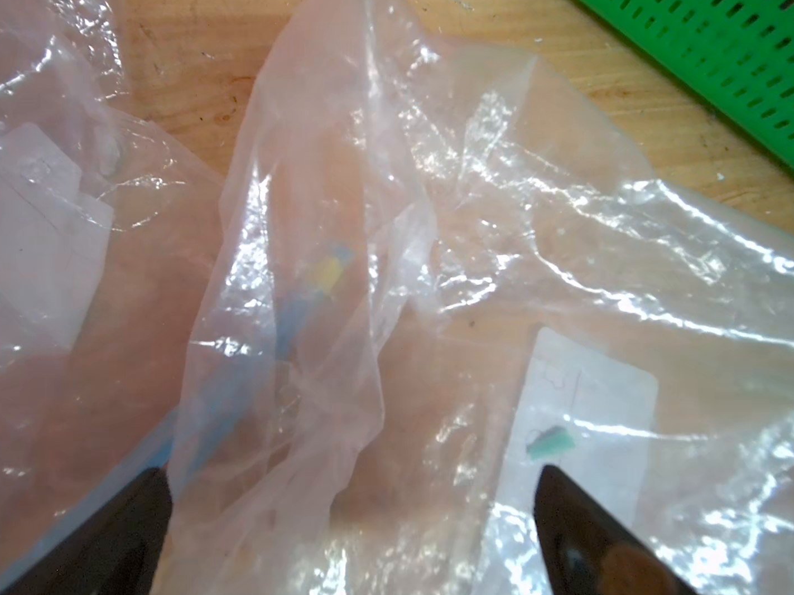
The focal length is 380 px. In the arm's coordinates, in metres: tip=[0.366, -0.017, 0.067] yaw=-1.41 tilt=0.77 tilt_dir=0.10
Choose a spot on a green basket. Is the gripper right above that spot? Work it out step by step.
Green basket: pixel (755, 23)
Spot straight below the gripper: (339, 457)
Gap right in the picture: about 0.168 m
Gap up in the picture: about 0.158 m
Picture right, in the arm's axes = (cos(yaw), sin(yaw)) = (cos(-1.41), sin(-1.41)) = (0.160, -0.987)
Picture up, in the arm's axes = (-sin(yaw), cos(yaw)) = (0.987, 0.160)
Move = gap right * picture right + gap up * picture up = 0.168 * (0.160, -0.987) + 0.158 * (0.987, 0.160) = (0.183, -0.141) m
Goal = tip + move = (0.366, -0.017) + (0.183, -0.141) = (0.549, -0.158) m
Length of the move = sqrt(0.183^2 + (-0.141)^2) = 0.231 m
Lined up (within 0.02 m)? 0.231 >= 0.02, so no
